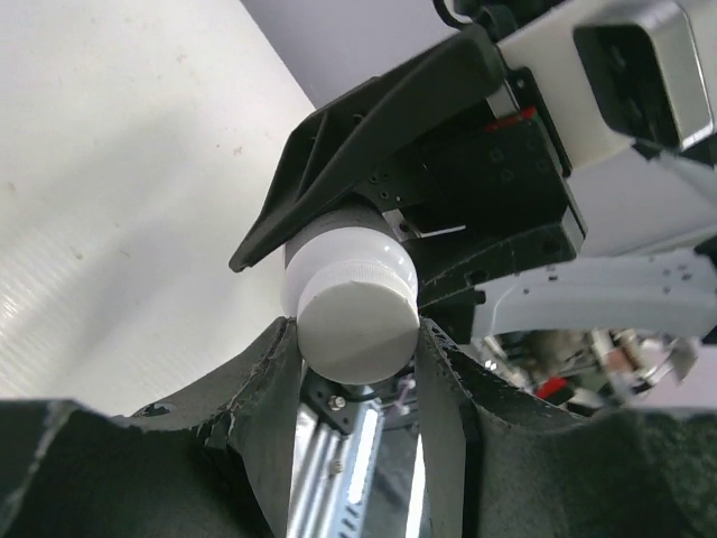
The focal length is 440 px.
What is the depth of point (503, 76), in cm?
14.6
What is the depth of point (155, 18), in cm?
39.0
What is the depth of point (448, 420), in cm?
6.4
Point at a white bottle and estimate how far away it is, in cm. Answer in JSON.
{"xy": [350, 291], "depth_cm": 12.9}
